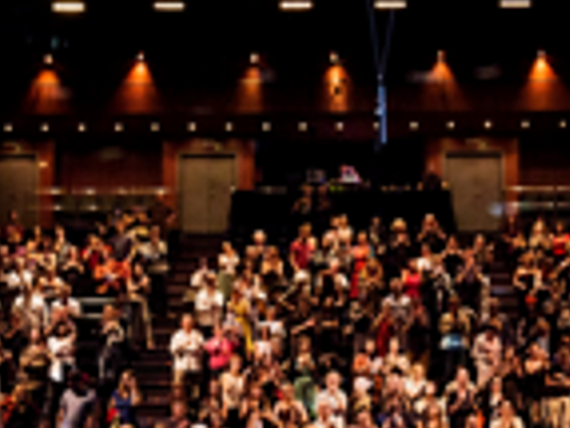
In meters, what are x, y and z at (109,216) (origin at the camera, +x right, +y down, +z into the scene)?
(-3.47, 0.05, 25.27)

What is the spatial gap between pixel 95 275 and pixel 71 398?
511cm

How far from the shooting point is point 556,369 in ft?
50.0

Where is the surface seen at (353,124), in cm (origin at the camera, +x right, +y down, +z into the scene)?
(146, -189, 2691)

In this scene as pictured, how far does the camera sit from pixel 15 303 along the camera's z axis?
1797 cm

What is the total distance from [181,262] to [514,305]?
6317mm

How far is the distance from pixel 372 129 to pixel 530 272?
9079 mm

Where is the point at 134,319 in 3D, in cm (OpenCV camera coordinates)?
(-215, 151, 1813)

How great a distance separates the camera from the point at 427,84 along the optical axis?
86.6 feet

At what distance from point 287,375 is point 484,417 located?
253 centimetres

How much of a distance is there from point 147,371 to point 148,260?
2439 millimetres

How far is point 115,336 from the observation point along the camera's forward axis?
648 inches

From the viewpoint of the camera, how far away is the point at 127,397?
48.6 ft

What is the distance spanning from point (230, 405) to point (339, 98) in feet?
40.6

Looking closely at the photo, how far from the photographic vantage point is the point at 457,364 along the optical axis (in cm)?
1636

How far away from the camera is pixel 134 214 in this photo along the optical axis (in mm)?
22122

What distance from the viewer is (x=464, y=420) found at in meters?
14.7

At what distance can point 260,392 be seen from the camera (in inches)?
586
